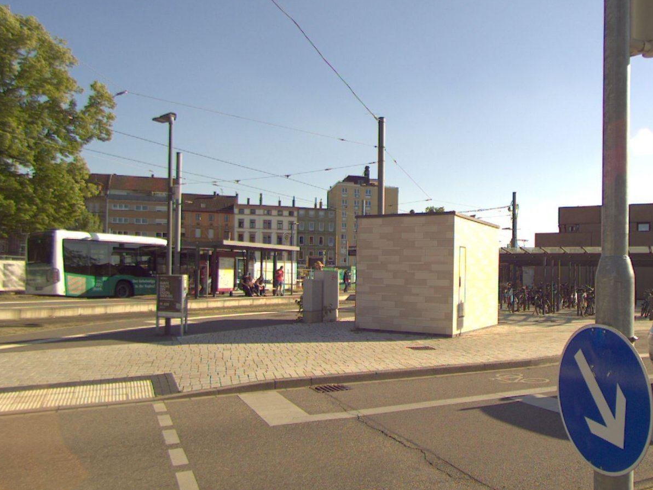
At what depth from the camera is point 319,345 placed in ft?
33.0

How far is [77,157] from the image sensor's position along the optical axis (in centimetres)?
5102

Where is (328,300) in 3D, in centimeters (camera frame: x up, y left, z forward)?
(-156, -8, 1576)

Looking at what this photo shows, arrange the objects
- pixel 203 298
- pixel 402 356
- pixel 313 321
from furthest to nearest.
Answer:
1. pixel 203 298
2. pixel 313 321
3. pixel 402 356

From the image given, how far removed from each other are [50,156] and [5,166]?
677cm

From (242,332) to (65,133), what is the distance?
42.6m

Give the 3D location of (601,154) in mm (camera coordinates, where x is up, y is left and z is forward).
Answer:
(368, -1151, 2149)

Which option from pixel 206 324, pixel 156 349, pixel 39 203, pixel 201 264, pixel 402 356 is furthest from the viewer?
pixel 39 203

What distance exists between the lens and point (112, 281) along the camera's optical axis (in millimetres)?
27685

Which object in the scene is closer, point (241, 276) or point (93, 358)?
point (93, 358)

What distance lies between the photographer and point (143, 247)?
30.7 m

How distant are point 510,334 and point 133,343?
7.78m

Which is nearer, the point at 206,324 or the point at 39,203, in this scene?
the point at 206,324

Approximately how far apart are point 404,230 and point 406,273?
1.04m

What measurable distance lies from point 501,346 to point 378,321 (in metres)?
4.08

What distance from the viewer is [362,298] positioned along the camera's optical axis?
13.8m

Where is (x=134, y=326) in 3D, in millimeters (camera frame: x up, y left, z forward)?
(-1764, 4211, 12592)

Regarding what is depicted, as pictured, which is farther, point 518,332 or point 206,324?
point 206,324

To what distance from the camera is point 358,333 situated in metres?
12.1

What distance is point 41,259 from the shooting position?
25.8 meters

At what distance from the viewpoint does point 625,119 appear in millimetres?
2069

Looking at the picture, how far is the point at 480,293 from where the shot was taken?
14.4m

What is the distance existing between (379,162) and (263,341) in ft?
36.7
